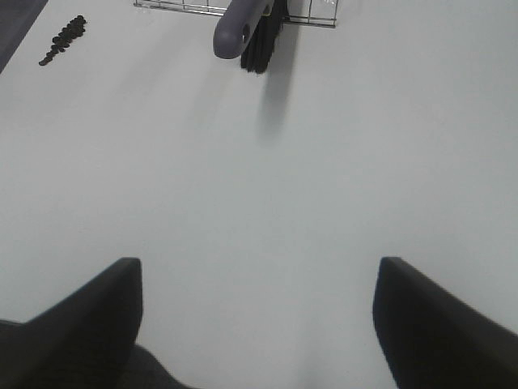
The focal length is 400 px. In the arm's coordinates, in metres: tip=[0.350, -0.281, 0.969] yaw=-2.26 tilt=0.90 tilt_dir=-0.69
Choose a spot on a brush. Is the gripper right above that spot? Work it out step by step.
Brush: at (247, 25)
Spot straight below the gripper: (253, 372)
Gap right in the image ≈ -0.006 m
Gap up in the image ≈ 0.276 m
Image right, in the arm's axes = (cos(yaw), sin(yaw)) = (cos(-2.26), sin(-2.26)) = (-0.636, -0.772)
Image up, in the arm's axes = (-sin(yaw), cos(yaw)) = (0.772, -0.636)
Move = gap right × image right + gap up × image up = -0.006 × (-0.636, -0.772) + 0.276 × (0.772, -0.636) = (0.217, -0.171) m
New position = tip + move = (0.350, -0.281) + (0.217, -0.171) = (0.567, -0.452) m
Length of the move = √(0.217² + (-0.171)²) = 0.276 m
Lined up (within 0.02 m)? 0.276 ≥ 0.02, so no
